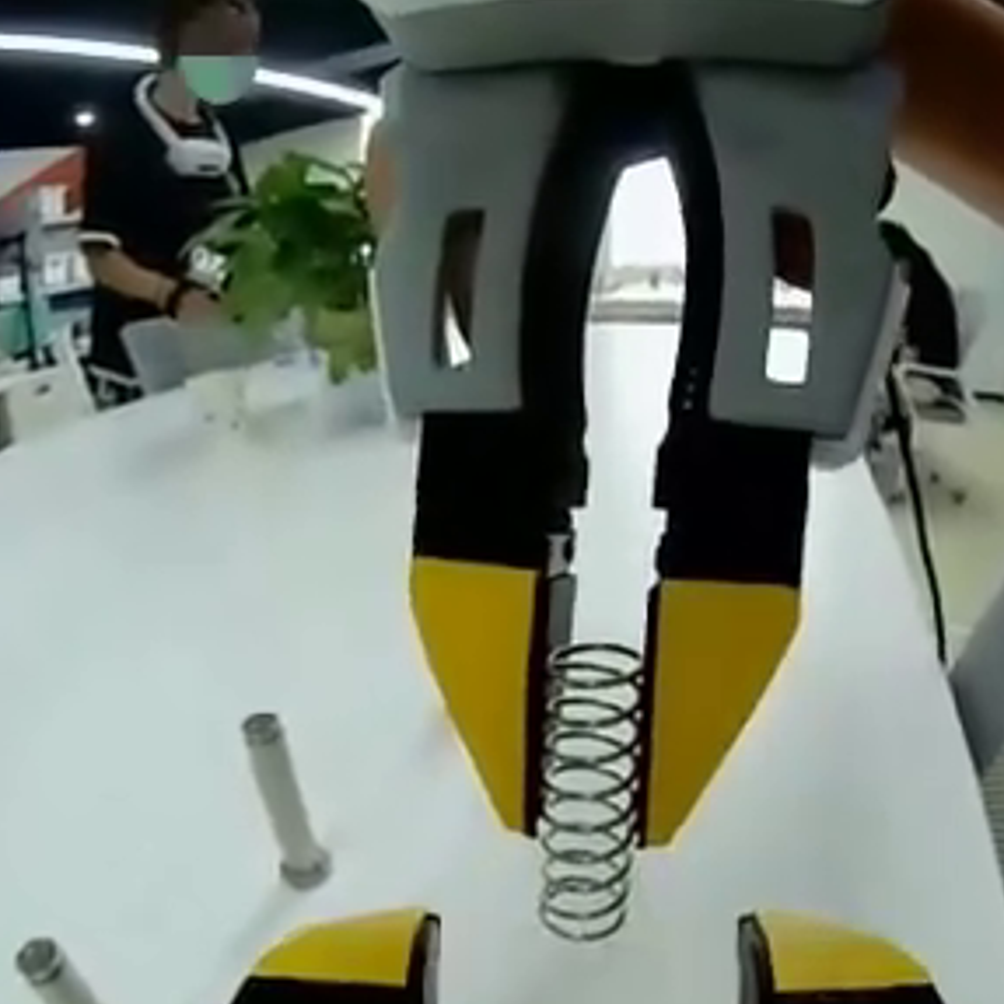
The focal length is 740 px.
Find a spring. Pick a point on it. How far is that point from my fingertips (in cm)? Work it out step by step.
Where the fingertips would meet: at (626, 916), depth ≈ 11.6 cm
Spring: at (592, 753), depth ≈ 11.7 cm
Ahead = object depth - fingertip depth = 11.7 - 11.6 = 0.1 cm
Right of the fingertips ≈ -0.5 cm
Down from the fingertips ≈ -2.9 cm
Straight-line distance = √(ahead² + right² + down²) = √(0.1² + (-0.5)² + (-2.9)²) = 2.9 cm
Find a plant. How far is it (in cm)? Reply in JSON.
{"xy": [288, 239], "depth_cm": 67.3}
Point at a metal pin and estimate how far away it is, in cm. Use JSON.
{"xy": [306, 862], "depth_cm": 19.9}
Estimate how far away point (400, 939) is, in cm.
9.4
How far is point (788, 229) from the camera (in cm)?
9.9
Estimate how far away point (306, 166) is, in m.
0.691
